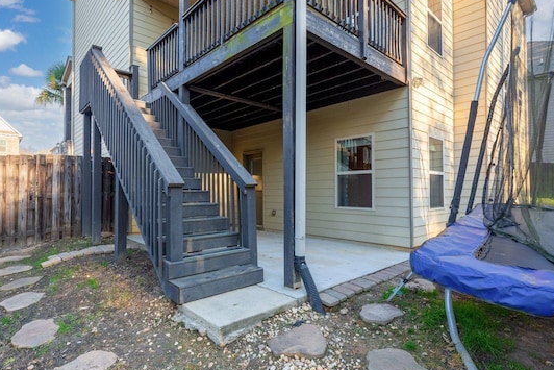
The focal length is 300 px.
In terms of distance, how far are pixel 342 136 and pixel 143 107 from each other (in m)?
3.60

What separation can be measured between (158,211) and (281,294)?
1.33 meters

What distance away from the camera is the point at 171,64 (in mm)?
5059

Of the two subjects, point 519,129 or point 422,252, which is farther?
point 519,129

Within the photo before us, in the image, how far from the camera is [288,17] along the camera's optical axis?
3005 mm

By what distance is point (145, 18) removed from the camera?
20.8ft

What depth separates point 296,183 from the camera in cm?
288

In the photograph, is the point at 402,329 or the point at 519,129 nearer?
the point at 402,329

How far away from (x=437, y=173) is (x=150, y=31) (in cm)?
653

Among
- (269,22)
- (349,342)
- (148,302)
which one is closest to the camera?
(349,342)

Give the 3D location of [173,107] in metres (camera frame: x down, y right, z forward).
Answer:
(-1.19, -1.61, 4.56)

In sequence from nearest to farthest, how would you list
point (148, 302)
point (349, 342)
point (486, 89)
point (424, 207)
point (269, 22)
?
point (349, 342), point (148, 302), point (269, 22), point (424, 207), point (486, 89)

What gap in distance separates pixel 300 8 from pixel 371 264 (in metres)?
3.07

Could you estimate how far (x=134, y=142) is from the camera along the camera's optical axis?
10.5 ft

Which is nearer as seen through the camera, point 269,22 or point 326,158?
point 269,22

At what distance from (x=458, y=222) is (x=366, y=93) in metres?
2.72

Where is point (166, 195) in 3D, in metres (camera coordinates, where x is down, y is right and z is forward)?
(0.09, -0.96, 2.54)

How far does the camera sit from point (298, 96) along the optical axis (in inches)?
115

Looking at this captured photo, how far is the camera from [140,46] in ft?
20.3

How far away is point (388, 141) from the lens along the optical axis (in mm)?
5011

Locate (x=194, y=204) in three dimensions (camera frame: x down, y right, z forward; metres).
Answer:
(0.23, -0.99, 3.49)

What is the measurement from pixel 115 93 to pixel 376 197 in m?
4.23

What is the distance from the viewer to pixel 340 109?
18.7 feet
